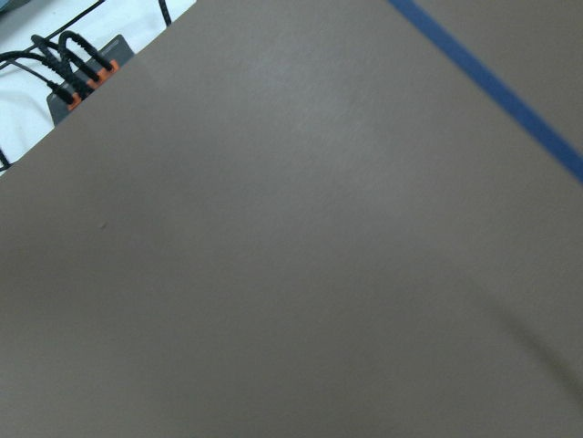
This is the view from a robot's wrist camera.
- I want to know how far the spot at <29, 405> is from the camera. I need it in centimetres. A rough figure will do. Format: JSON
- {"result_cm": 24}
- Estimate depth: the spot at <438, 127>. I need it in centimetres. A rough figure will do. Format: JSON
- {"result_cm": 22}
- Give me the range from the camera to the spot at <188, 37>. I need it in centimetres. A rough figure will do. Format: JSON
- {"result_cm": 27}
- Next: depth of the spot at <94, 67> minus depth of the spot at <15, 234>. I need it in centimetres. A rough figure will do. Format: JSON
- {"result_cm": 10}
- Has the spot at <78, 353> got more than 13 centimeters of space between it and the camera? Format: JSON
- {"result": true}
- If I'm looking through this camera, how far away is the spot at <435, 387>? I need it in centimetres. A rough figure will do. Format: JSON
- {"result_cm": 20}
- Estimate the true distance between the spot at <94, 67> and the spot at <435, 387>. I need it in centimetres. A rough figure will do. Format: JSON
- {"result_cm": 36}
